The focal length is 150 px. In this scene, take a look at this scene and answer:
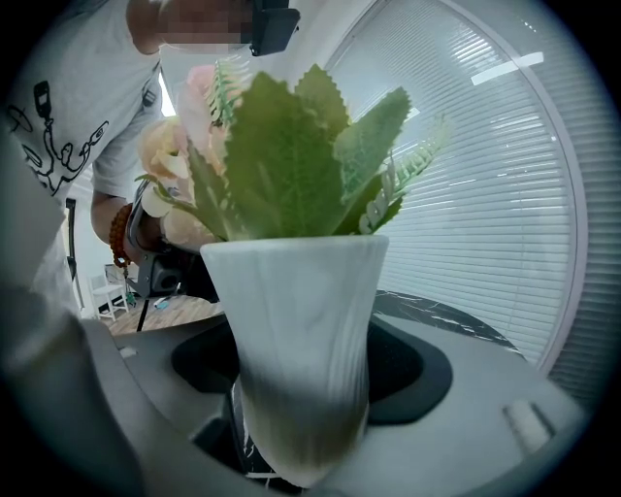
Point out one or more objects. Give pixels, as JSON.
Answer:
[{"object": "ribbed white vase", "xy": [302, 331]}]

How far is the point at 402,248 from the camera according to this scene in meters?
0.54

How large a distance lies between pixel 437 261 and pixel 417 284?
0.396 ft

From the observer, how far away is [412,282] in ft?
1.63

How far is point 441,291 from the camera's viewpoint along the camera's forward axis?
1.287 feet

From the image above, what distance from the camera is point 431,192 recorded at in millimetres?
401

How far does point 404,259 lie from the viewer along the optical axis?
531 mm

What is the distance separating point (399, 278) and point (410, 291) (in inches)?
2.92

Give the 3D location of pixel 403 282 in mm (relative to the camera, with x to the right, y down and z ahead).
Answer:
(389, 156, 537)

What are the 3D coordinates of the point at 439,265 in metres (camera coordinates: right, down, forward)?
(0.443, 0.069, 0.401)

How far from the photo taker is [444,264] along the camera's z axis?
0.38m

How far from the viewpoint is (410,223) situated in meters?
0.49

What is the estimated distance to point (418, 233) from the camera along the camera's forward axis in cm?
46.6
